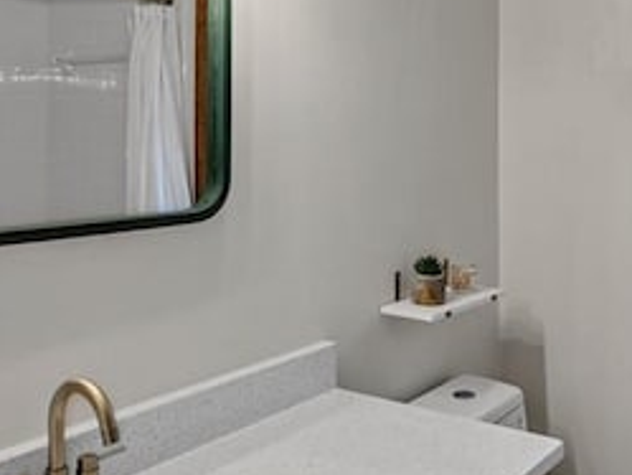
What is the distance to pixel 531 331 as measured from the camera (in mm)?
2569

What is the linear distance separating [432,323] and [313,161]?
2.16 feet

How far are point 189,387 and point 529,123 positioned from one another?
140cm

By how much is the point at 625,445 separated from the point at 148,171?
5.50 feet

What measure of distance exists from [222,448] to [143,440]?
160 mm

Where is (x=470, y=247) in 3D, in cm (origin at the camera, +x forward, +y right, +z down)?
(243, 46, 3)

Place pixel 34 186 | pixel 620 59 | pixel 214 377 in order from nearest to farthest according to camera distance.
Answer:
pixel 34 186
pixel 214 377
pixel 620 59

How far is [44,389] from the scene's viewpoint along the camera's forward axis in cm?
138

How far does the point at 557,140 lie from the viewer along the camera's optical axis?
243 cm

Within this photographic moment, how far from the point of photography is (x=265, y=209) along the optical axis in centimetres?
174

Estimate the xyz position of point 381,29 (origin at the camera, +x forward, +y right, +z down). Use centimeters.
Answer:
(200, 17, -52)

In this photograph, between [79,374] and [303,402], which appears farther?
[303,402]

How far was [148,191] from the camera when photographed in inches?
59.4

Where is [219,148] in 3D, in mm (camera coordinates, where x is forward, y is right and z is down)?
(1603, -182, -176)

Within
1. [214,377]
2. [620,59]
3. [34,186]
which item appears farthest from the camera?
[620,59]

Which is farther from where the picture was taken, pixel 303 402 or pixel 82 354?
pixel 303 402

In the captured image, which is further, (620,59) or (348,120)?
(620,59)

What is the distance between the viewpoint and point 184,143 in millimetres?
1561

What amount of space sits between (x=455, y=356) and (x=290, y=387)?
2.50ft

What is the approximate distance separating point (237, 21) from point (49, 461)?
2.79 feet

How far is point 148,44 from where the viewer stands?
149cm

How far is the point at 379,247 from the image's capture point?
2060 millimetres

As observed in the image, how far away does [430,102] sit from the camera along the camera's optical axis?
221 centimetres
